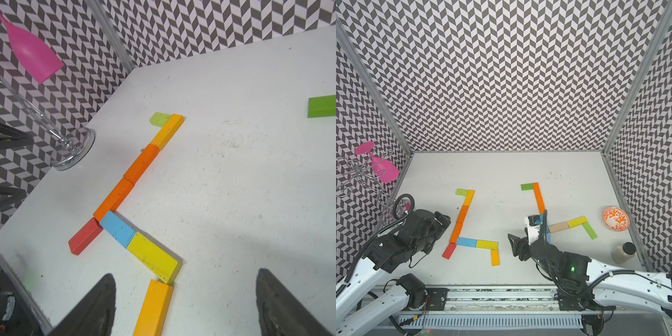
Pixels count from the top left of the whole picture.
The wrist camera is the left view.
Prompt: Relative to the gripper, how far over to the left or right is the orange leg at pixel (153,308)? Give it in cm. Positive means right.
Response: -2.7

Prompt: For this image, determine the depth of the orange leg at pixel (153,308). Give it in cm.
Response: 22.1

